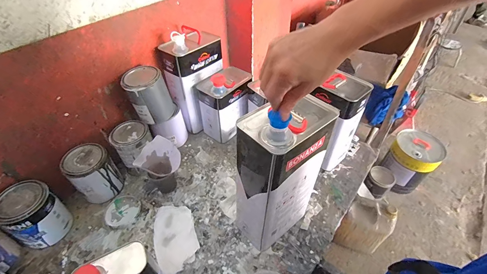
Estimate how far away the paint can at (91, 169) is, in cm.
67.8
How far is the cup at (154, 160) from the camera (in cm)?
70.6
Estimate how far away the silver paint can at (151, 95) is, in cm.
73.1
